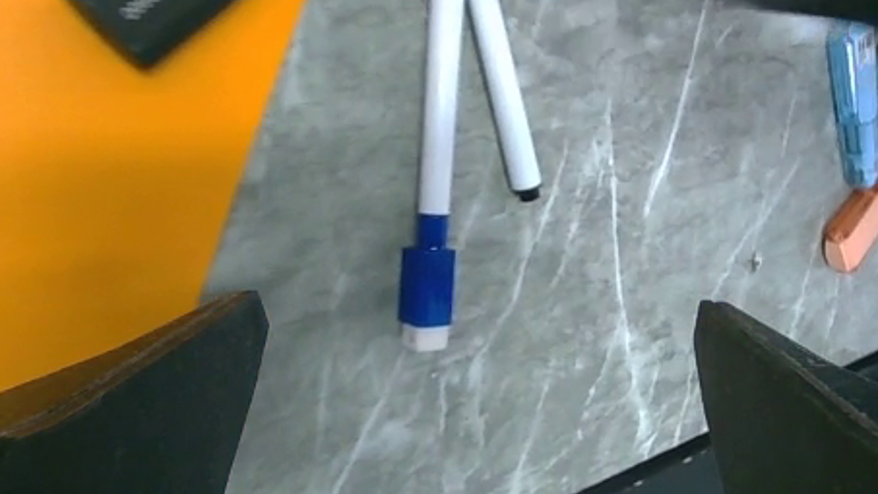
1. With 12 o'clock as straight ahead, which is closer to the direction of the orange notebook for a viewer in front of the camera looking back at it: 3 o'clock or 9 o'clock?
A) 3 o'clock B) 9 o'clock
A
2. If the robot kept only the left half of the image, would the orange notebook still be visible?
A) yes B) no
A
